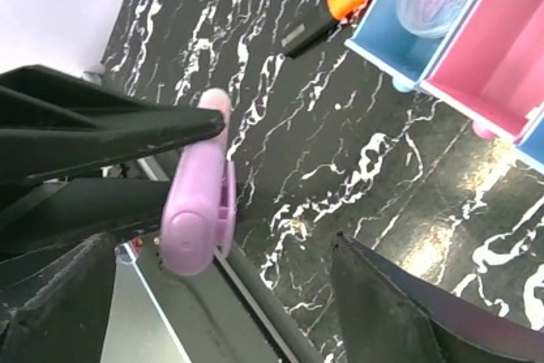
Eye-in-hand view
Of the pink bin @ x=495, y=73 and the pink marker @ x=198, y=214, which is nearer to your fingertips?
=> pink marker
